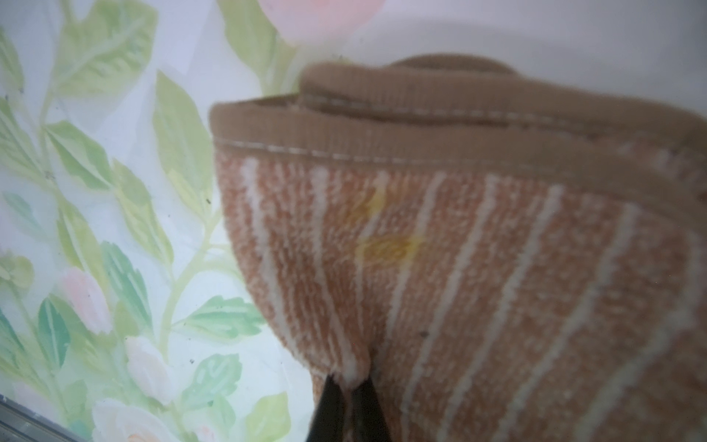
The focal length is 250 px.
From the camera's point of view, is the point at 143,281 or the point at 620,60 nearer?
the point at 620,60

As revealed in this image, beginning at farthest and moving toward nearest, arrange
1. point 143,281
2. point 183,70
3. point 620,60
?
point 143,281, point 183,70, point 620,60

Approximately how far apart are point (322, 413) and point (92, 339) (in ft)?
0.56

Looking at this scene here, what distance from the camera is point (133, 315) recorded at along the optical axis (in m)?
0.14

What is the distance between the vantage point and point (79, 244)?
12.8cm

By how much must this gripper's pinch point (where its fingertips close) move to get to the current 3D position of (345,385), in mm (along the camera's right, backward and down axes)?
(-2, 20, -6)

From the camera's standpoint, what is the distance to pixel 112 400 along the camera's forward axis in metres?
0.17

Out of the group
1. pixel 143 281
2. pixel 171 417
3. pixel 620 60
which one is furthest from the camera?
pixel 171 417

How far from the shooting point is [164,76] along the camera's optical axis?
0.302 ft

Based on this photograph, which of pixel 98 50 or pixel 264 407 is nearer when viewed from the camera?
pixel 98 50

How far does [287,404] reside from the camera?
13.1 cm

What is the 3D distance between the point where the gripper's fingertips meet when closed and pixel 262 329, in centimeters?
4.9

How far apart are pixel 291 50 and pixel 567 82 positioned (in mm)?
80

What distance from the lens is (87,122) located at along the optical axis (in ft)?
0.35

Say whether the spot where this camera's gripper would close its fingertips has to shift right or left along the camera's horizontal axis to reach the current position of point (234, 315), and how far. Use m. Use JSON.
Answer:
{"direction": "left", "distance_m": 0.056}

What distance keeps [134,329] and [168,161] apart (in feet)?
0.32

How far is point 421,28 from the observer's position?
70 millimetres

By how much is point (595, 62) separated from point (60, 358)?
0.986 feet

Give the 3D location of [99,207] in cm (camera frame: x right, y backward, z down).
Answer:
(-11.9, -11.8, -0.8)

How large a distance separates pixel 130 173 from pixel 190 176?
3.1 cm

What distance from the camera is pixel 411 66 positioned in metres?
0.07

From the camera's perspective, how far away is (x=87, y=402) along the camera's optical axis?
17.3 cm

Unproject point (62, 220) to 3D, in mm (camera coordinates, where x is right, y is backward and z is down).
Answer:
(-146, -126, -3)

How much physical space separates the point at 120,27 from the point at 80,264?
11.4 centimetres

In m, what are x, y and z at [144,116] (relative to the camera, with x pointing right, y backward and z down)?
(-0.081, -0.099, -0.041)

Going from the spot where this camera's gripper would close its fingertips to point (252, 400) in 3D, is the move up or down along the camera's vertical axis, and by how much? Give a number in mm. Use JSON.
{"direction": "down", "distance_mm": 38}
